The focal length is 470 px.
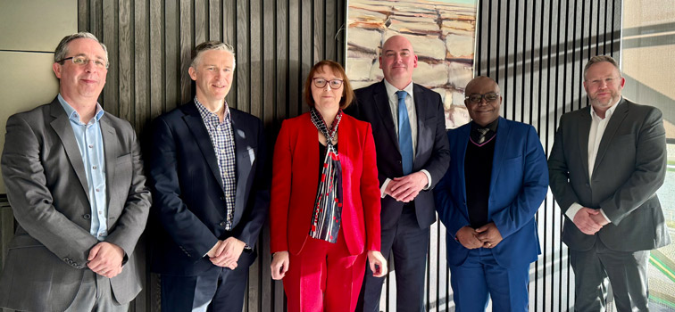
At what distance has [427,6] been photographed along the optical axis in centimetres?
403

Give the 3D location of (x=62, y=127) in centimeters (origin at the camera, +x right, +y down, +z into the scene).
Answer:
(-146, -15, 250)

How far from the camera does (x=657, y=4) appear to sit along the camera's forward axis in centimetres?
466

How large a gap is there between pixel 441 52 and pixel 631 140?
162 cm

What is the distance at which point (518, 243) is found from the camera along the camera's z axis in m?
3.30

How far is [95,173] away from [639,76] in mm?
4999

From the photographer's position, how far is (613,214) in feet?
11.1

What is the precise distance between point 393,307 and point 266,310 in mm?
1101

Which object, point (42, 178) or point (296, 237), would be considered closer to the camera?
point (42, 178)

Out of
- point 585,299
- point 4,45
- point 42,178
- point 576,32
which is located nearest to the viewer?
point 42,178

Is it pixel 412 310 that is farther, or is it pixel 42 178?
pixel 412 310

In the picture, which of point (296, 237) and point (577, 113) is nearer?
point (296, 237)

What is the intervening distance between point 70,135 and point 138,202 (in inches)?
20.1

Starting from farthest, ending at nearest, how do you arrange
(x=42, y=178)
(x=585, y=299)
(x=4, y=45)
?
(x=585, y=299) → (x=4, y=45) → (x=42, y=178)

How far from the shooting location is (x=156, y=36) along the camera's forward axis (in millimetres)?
3234

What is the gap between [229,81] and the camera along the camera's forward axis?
306 cm

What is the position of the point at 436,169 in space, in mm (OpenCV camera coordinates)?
(687, 96, 3270)

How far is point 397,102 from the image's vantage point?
3389mm

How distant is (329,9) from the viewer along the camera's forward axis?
12.3 ft

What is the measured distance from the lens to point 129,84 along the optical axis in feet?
10.4

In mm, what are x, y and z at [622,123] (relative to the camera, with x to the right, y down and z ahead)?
(2128, -243, 3502)

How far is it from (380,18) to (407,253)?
1.91 m

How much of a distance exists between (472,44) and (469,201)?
5.24 ft
